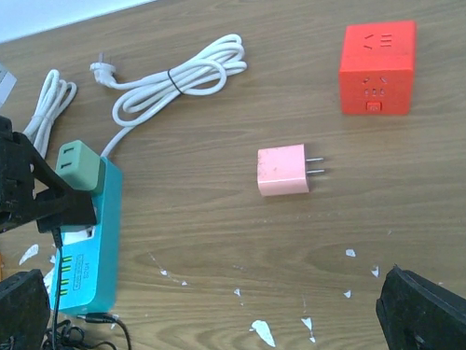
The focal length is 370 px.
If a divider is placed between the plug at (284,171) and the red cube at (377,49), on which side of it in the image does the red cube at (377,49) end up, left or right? right
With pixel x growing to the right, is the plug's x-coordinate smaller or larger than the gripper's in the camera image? larger
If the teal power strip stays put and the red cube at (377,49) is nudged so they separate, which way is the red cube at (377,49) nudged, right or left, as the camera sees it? right
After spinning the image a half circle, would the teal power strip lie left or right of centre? right
